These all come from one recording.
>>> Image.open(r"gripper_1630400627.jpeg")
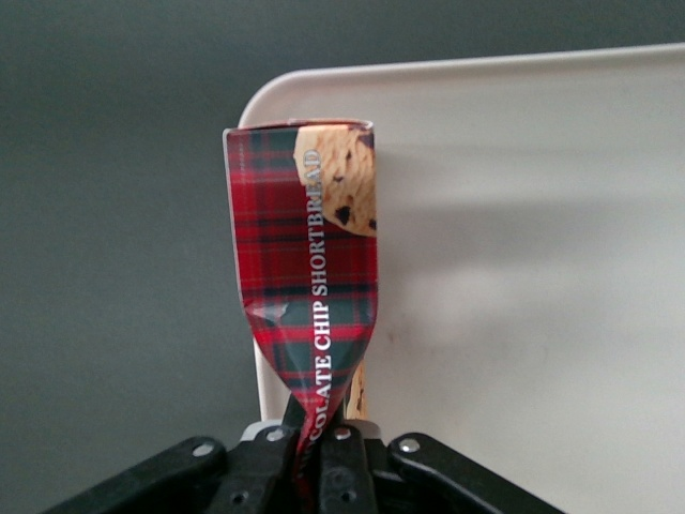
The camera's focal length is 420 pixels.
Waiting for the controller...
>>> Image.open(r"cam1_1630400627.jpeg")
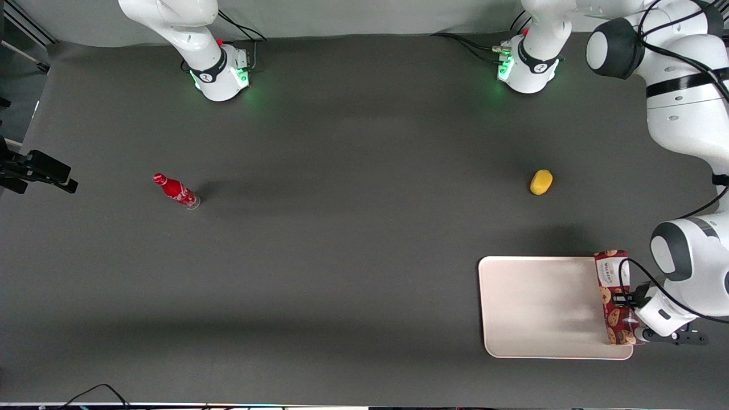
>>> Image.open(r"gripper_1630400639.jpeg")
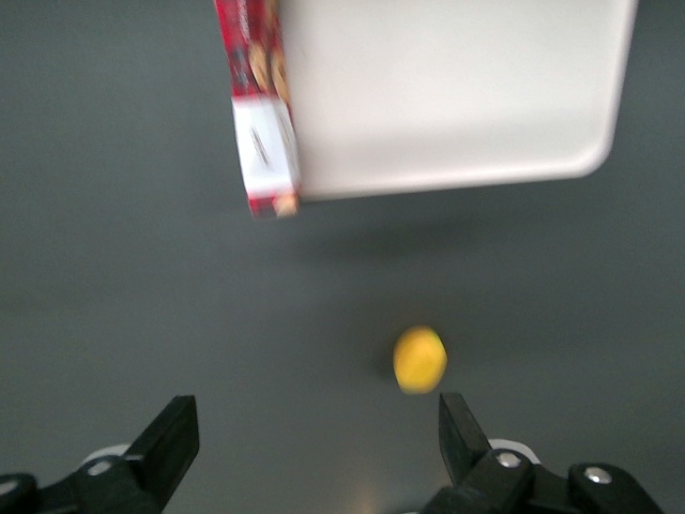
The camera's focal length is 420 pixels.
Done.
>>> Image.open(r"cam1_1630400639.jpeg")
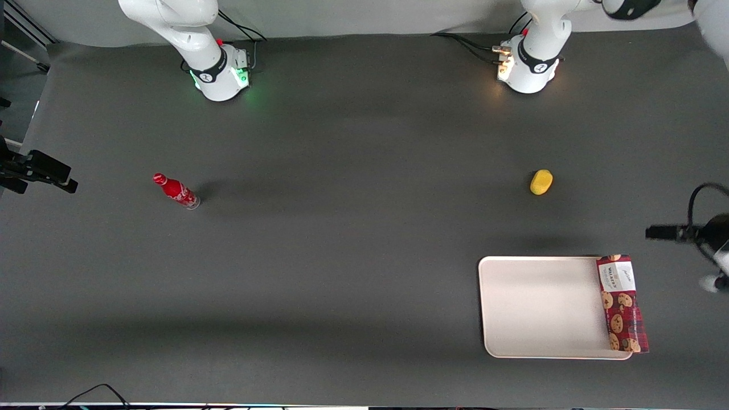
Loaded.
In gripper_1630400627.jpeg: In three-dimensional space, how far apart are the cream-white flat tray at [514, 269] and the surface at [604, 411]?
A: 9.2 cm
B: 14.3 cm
A: 9.2 cm
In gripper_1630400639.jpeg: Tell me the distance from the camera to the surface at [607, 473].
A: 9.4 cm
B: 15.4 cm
A: 9.4 cm
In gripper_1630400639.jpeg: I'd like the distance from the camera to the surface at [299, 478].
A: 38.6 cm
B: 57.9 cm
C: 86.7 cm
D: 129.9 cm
B: 57.9 cm
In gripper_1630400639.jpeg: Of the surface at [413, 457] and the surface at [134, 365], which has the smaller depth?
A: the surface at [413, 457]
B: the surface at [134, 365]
B: the surface at [134, 365]
